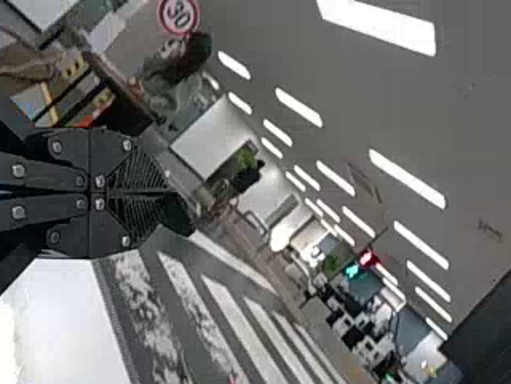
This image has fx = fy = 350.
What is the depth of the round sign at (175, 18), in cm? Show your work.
True span ≈ 40.3 cm
Edge pixels: (158, 18), (198, 18)
Span in pixels = 198 - 158 = 40 px
Distance = focal length · true span / span in pixels = 350 · 40.3 / 40 = 352.6 cm
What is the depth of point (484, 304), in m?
1.34
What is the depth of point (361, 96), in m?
3.85
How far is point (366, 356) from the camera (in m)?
7.24
